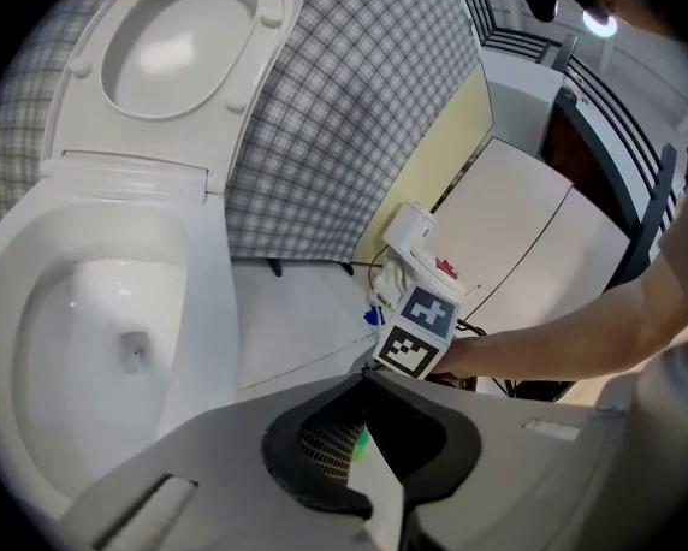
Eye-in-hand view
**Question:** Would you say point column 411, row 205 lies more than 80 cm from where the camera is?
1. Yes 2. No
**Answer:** 1

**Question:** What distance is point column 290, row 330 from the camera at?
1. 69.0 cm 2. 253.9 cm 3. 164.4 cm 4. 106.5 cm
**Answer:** 1

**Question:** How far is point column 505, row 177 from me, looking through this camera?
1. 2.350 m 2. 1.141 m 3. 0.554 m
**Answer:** 2

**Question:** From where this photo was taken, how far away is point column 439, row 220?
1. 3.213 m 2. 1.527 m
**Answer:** 2

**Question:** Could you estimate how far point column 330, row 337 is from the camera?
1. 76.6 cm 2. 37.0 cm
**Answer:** 1

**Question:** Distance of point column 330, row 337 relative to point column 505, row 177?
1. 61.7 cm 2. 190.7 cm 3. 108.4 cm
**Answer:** 2

